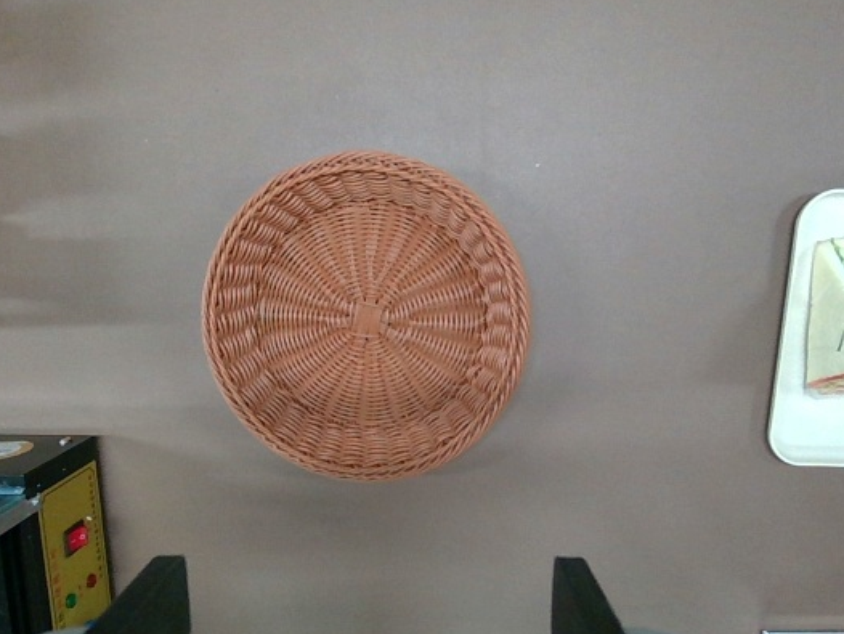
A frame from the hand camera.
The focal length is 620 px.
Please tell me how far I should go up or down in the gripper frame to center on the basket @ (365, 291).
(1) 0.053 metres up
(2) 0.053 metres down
(1) 0.053 metres up

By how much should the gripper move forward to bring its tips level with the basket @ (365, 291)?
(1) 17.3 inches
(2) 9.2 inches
(1) 17.3 inches

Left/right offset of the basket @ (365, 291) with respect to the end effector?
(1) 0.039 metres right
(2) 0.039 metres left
(2) 0.039 metres left

